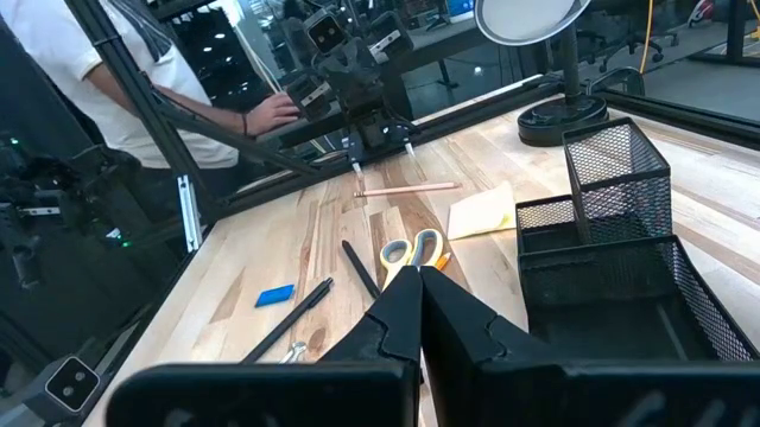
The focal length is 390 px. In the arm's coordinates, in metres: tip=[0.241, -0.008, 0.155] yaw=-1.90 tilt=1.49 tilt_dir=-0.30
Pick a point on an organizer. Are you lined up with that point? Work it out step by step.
Organizer: at (606, 158)
Where the gripper would land if lowered straight down: below the image
Offset right in the image: about 0.148 m
Offset up in the image: about 0.214 m
Image right, in the arm's axes = (cos(yaw), sin(yaw)) = (cos(-1.90), sin(-1.90)) = (-0.323, -0.946)
Image up, in the arm's axes = (-sin(yaw), cos(yaw)) = (0.946, -0.323)
Move = offset right * image right + offset up * image up = 0.148 * (-0.323, -0.946) + 0.214 * (0.946, -0.323) = (0.155, -0.209) m
Goal = tip + move = (0.241, -0.008) + (0.155, -0.209) = (0.396, -0.217) m
Length of the move = sqrt(0.155^2 + (-0.209)^2) = 0.260 m
Lined up (within 0.02 m)? 0.260 >= 0.02, so no
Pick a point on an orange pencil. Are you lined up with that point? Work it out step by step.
Orange pencil: at (444, 259)
Where the gripper would land if lowered straight down: below the image
Offset right in the image: about -0.006 m
Offset up in the image: about 0.243 m
Image right, in the arm's axes = (cos(yaw), sin(yaw)) = (cos(-1.90), sin(-1.90)) = (-0.323, -0.946)
Image up, in the arm's axes = (-sin(yaw), cos(yaw)) = (0.946, -0.323)
Move = offset right * image right + offset up * image up = -0.006 * (-0.323, -0.946) + 0.243 * (0.946, -0.323) = (0.232, -0.073) m
Goal = tip + move = (0.241, -0.008) + (0.232, -0.073) = (0.473, -0.081) m
Length of the move = sqrt(0.232^2 + (-0.073)^2) = 0.243 m
Lined up (within 0.02 m)? 0.243 >= 0.02, so no
